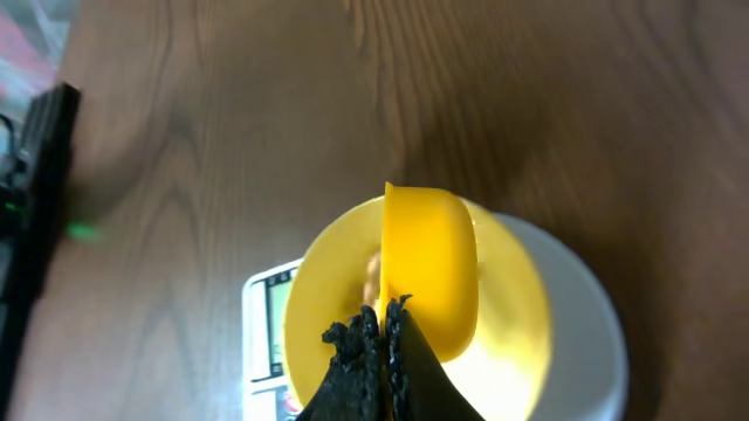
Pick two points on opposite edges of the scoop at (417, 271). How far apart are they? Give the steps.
Actual span: about 3.2 cm
Edge pixels: (380, 271), (476, 271)
Span in pixels = 476 - 380 = 96 px
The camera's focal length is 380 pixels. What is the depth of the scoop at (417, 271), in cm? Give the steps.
Distance = focal length * actual span / span in pixels = 380 * 3.2 / 96 = 12.7 cm
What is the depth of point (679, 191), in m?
0.223
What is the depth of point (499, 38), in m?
0.315
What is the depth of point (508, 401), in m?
0.141
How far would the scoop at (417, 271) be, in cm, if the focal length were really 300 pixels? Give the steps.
Distance = focal length * actual span / span in pixels = 300 * 3.2 / 96 = 10.0 cm
